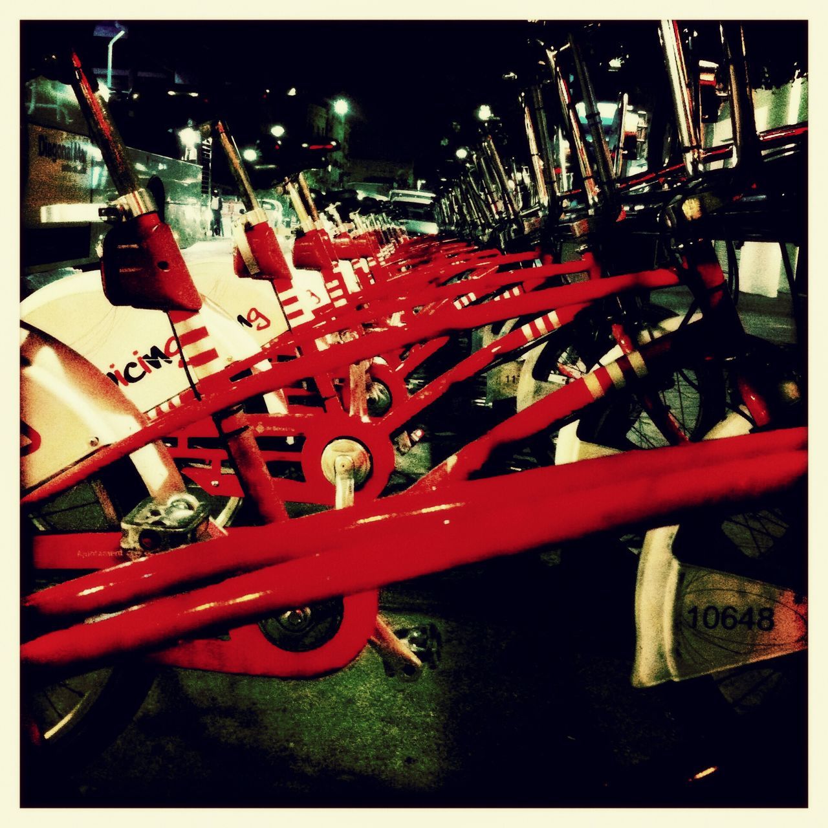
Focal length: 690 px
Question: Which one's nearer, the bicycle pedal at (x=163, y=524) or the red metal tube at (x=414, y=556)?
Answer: The red metal tube

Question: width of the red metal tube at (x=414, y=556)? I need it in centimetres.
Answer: 4.2 centimetres

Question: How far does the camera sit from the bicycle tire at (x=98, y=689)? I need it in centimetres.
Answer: 84.4 centimetres

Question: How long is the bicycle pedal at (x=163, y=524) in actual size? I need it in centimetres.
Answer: 9.7 centimetres

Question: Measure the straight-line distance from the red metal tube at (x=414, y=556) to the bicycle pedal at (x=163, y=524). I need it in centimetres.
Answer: 31.8 centimetres

